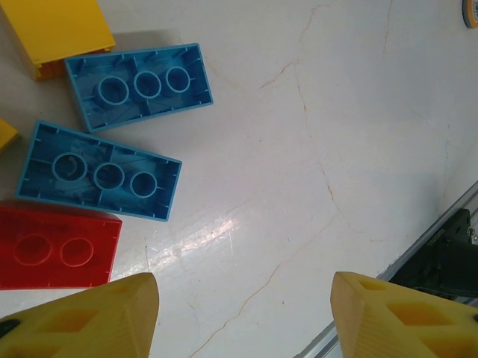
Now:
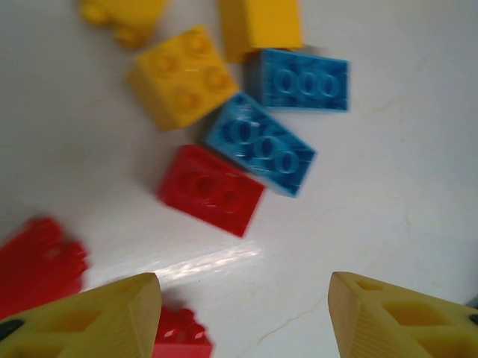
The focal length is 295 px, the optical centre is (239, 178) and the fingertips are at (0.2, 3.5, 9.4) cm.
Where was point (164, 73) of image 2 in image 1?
out of view
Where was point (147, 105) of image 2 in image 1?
out of view
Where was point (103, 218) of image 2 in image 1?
out of view
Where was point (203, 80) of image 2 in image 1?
out of view
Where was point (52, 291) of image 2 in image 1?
out of view
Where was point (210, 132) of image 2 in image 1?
[18, 184]
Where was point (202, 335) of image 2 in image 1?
out of view
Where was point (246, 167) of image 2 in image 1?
[86, 207]
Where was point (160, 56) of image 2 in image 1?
out of view
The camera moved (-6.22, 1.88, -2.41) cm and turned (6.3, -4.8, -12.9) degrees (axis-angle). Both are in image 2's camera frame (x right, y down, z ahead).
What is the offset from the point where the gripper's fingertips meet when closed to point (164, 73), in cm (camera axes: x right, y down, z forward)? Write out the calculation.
In image 1: out of view, so can't triangulate
Estimated depth ≈ 11.3 cm
Right of the camera = (x - centre x) × depth / focal length = (164 - 239) × 11.3 / 295 = -2.9 cm
Down from the camera = (y - centre y) × depth / focal length = (73 - 178) × 11.3 / 295 = -4.0 cm
Offset = (right, down, depth) - fingertips = (-2.9, -4.0, 11.3) - (0.2, 3.5, 9.4) = (-3.1, -7.5, 1.9) cm
If I closed now, would that point be between the fingertips? no
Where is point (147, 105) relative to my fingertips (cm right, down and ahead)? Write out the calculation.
In image 1: out of view, so can't triangulate
Estimated depth ≈ 14.0 cm
Right of the camera = (x - centre x) × depth / focal length = (147 - 239) × 14.0 / 295 = -4.4 cm
Down from the camera = (y - centre y) × depth / focal length = (105 - 178) × 14.0 / 295 = -3.5 cm
Offset = (right, down, depth) - fingertips = (-4.4, -3.5, 14.0) - (0.2, 3.5, 9.4) = (-4.6, -7.0, 4.6) cm
If I closed now, would that point be between the fingertips? no
